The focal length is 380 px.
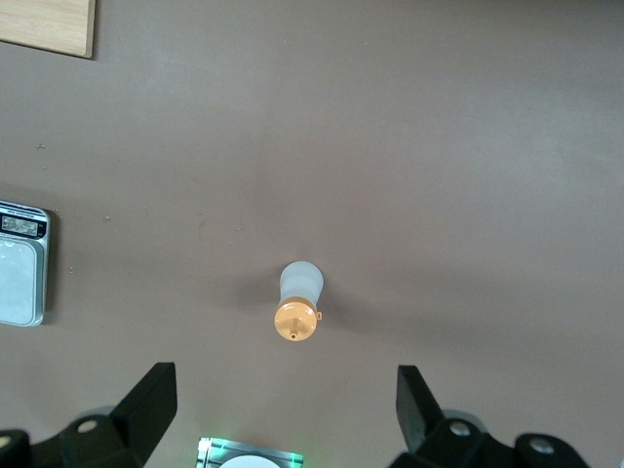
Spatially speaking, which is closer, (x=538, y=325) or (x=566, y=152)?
(x=566, y=152)

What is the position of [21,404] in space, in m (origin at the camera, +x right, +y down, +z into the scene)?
(-0.537, 0.310, 0.688)

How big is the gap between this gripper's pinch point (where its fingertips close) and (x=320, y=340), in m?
0.501

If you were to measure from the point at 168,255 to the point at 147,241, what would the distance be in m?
0.041

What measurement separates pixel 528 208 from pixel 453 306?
198mm

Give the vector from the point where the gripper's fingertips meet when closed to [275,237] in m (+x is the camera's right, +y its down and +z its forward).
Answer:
(-0.052, -0.057, 0.448)

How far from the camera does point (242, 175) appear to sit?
59.2cm

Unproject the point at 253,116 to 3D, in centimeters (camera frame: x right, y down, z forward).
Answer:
(-9.3, -18.1, 57.2)

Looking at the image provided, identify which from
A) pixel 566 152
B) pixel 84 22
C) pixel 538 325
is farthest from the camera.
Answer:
pixel 538 325

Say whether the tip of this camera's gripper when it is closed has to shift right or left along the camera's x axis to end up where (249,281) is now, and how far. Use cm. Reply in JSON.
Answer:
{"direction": "left", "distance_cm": 9.8}

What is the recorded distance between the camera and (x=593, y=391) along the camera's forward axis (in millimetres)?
660

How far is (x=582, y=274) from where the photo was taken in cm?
61.5

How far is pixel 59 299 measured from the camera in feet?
2.109

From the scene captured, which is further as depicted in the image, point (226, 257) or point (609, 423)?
point (609, 423)

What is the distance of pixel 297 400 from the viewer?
675mm

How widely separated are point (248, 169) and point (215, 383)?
38.5 centimetres

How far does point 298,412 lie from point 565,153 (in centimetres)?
61.9

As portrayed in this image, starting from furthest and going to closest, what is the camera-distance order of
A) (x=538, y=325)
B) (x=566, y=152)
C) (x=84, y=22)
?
1. (x=538, y=325)
2. (x=566, y=152)
3. (x=84, y=22)

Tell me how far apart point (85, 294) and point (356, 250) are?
0.467 meters

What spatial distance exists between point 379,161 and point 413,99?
103 mm

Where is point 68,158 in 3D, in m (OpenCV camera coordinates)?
(-0.388, -0.122, 0.591)

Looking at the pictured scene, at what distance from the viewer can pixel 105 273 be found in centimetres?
63.1

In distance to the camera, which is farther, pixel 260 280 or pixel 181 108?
pixel 260 280

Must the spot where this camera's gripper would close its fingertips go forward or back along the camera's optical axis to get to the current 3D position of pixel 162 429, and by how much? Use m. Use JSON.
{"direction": "back", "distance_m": 0.028}

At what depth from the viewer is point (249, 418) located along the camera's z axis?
68.6 centimetres

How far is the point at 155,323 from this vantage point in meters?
0.649

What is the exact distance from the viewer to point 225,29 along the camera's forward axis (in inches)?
21.54
